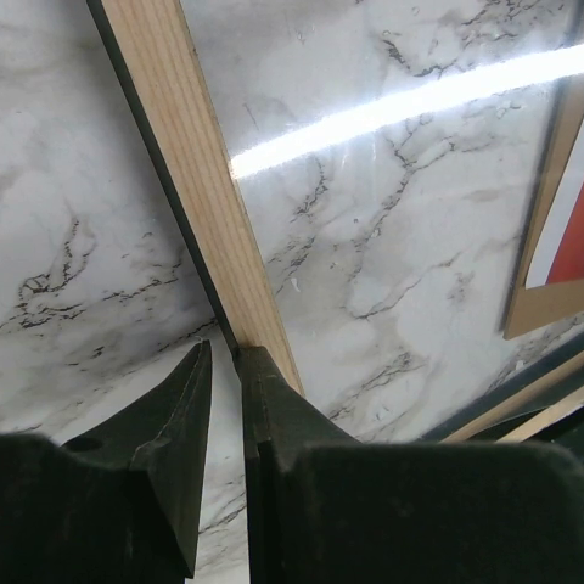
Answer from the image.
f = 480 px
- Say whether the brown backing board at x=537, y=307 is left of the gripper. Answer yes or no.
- no
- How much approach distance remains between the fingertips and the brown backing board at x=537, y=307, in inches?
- About 2.6in, forward only.
